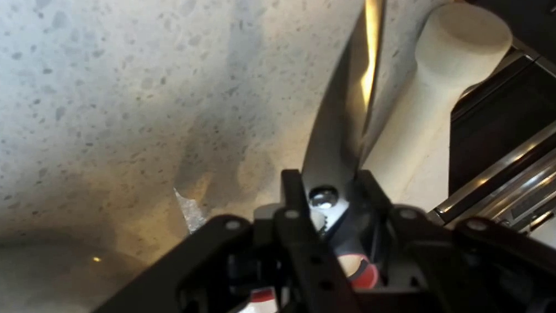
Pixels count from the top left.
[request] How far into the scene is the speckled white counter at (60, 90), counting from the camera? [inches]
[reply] 4.9 in
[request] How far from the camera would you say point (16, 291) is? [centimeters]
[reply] 12.7 cm
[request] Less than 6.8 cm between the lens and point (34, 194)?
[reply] Nope
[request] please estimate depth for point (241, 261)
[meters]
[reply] 0.117 m
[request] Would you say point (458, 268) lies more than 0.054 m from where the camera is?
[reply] Yep
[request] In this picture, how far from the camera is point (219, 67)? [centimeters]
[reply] 15.7 cm
